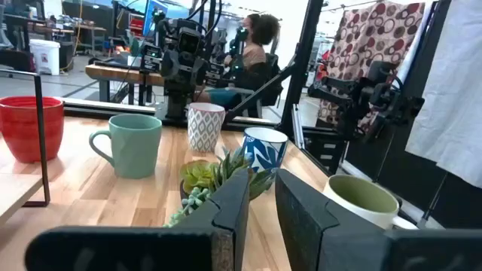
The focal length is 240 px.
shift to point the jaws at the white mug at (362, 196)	right by 17.4 centimetres, down by 15.8 centimetres
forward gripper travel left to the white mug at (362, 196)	22.5 centimetres
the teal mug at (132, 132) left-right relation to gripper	left
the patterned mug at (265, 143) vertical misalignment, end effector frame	down by 9.8 centimetres
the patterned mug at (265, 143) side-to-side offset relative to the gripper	right by 2.8 centimetres
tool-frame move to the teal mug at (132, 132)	left by 19.1 centimetres, down by 7.3 centimetres, forward by 27.9 centimetres
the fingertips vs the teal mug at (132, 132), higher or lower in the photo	lower
